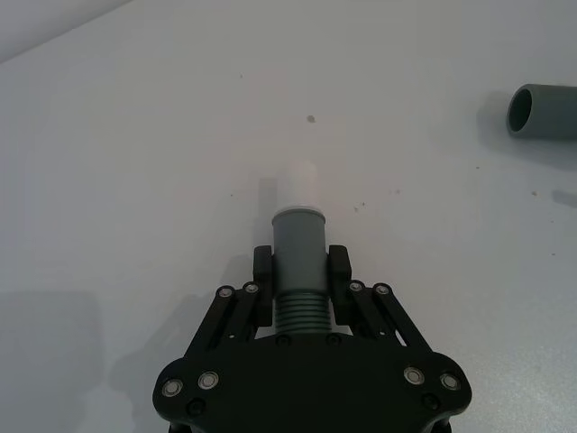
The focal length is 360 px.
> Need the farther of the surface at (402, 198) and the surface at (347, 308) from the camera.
The surface at (402, 198)
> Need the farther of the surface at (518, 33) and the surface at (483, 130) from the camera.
The surface at (518, 33)
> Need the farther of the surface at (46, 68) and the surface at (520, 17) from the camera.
The surface at (520, 17)
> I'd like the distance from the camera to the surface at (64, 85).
23.2 centimetres
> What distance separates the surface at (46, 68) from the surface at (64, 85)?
2.0 centimetres
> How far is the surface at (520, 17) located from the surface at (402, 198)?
22.3 centimetres
